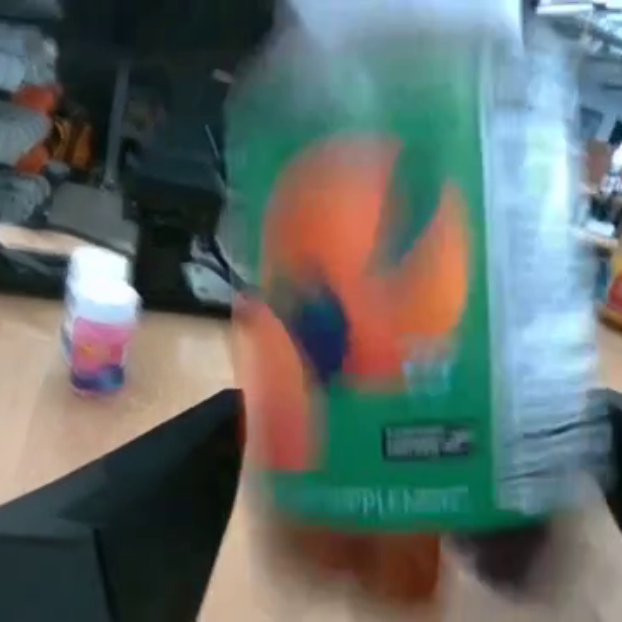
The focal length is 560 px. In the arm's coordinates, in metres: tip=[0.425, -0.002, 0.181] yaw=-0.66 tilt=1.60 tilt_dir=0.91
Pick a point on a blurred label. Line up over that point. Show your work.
Blurred label: pixel (408, 296)
Going straight down, the gripper lands: below the picture
Offset right in the picture ≈ -0.011 m
Offset up in the picture ≈ -0.020 m, ignoring height (the point only appears above the landing spot because of the viewpoint)
Picture right, in the arm's axes = (cos(yaw), sin(yaw)) = (cos(-0.66), sin(-0.66)) = (0.790, -0.613)
Picture up, in the arm's axes = (-sin(yaw), cos(yaw)) = (0.613, 0.790)
Move = offset right × picture right + offset up × picture up = -0.011 × (0.790, -0.613) + (-0.020) × (0.613, 0.790) = (-0.021, -0.009) m
New position = tip + move = (0.425, -0.002) + (-0.021, -0.009) = (0.404, -0.011) m
Length of the move = √((-0.021)² + (-0.009)²) = 0.023 m
Lined up to begin with (within 0.02 m)? 0.023 ≥ 0.02, so no
